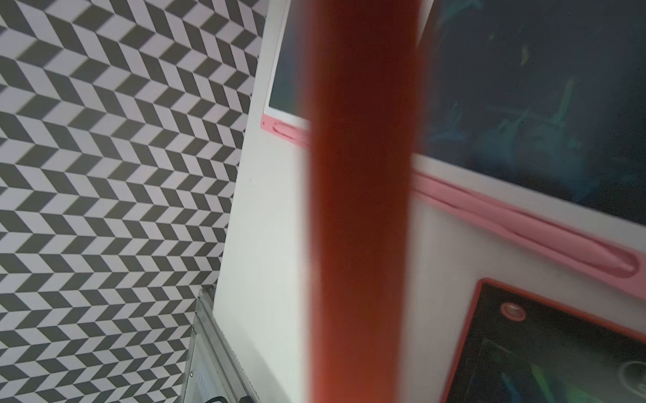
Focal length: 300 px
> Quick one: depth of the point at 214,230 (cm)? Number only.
46.7
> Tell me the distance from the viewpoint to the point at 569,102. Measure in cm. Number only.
13.7
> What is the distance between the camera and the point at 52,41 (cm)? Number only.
30.5
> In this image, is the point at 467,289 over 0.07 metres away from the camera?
Yes
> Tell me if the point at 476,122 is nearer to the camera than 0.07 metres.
No
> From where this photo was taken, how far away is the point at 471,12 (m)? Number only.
0.175
